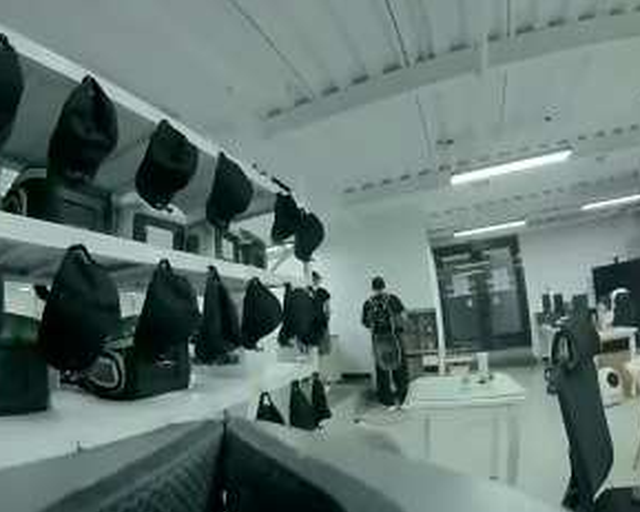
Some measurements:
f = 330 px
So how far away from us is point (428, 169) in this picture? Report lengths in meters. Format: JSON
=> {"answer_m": 3.898}
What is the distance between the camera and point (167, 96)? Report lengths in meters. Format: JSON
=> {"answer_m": 2.075}
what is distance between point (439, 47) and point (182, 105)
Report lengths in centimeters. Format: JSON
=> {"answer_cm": 183.6}
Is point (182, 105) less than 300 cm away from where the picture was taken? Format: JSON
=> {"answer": true}
